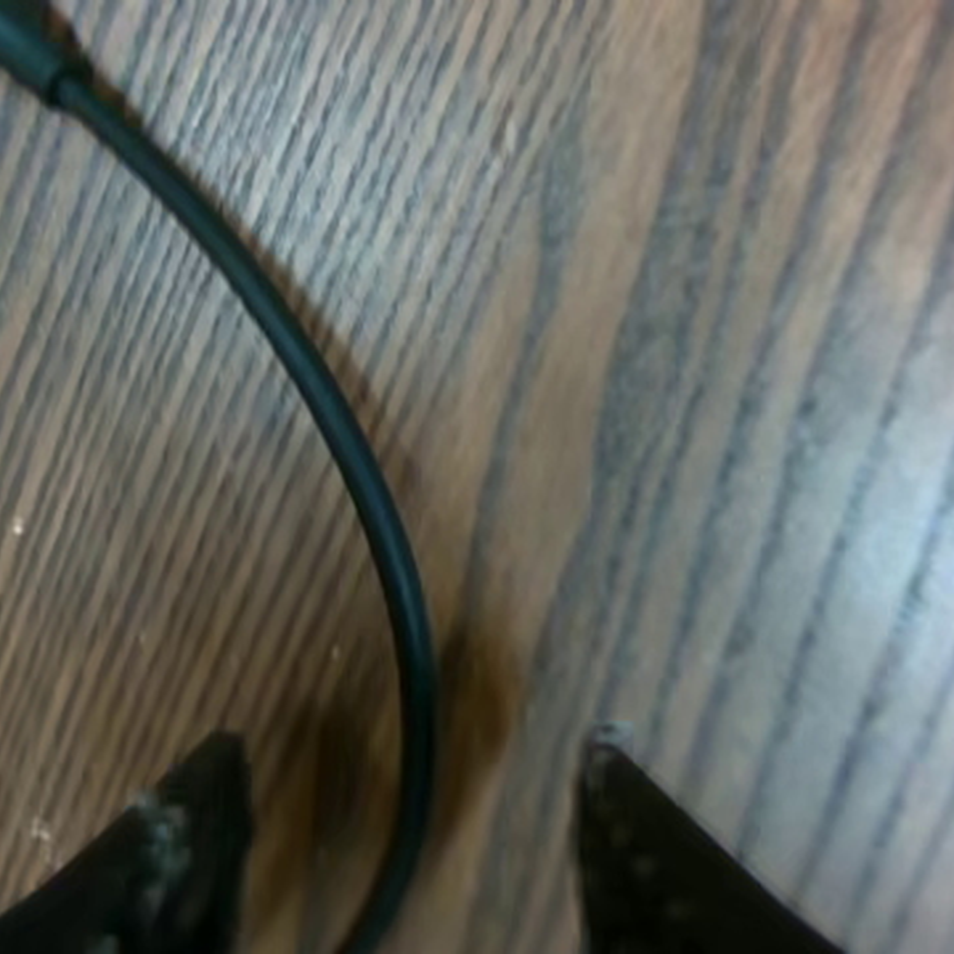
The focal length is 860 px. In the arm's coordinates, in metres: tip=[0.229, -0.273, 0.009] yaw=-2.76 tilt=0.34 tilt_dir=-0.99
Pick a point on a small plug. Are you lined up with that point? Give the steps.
Small plug: pixel (46, 51)
Going straight down, the gripper lands at: (425, 724)
Gap right in the image: about -0.048 m
Gap up in the image: about 0.083 m
Image right, in the arm's axes = (cos(yaw), sin(yaw)) = (cos(-2.76), sin(-2.76)) = (-0.928, -0.372)
Image up, in the arm's axes = (-sin(yaw), cos(yaw)) = (0.372, -0.928)
Move = gap right * image right + gap up * image up = -0.048 * (-0.928, -0.372) + 0.083 * (0.372, -0.928) = (0.075, -0.059) m
Target = tip + move = (0.229, -0.273) + (0.075, -0.059) = (0.304, -0.332) m
Distance to move = sqrt(0.075^2 + (-0.059)^2) = 0.095 m
Lined up (within 0.02 m)? 0.095 >= 0.02, so no
